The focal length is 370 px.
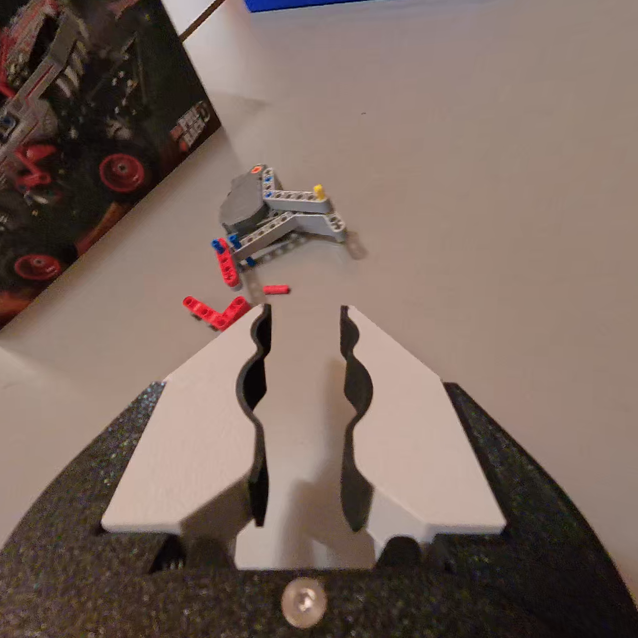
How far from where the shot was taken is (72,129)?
0.853ft

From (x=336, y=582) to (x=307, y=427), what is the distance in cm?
12.5

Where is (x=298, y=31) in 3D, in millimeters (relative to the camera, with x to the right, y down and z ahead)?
(-23, -289, 400)

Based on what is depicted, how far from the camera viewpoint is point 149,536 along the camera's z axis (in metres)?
0.06

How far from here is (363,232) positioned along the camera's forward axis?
0.757ft

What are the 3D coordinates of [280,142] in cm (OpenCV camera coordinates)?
(-3.2, -13.9, 30.6)

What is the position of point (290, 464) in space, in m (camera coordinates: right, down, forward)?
(-0.014, 0.068, 0.165)

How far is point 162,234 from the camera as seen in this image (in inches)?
11.17

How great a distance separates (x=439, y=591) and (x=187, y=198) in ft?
1.01

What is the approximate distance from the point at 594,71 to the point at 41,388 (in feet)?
1.33

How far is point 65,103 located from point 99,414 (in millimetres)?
207

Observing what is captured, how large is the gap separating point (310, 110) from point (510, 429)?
28.5 centimetres

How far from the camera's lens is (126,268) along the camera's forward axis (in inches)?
10.75

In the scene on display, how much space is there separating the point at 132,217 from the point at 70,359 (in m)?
0.13

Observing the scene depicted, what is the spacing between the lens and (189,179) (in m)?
0.31

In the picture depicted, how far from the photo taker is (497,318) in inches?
7.05

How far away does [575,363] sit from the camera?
159 mm

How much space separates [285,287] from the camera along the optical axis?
0.715 ft
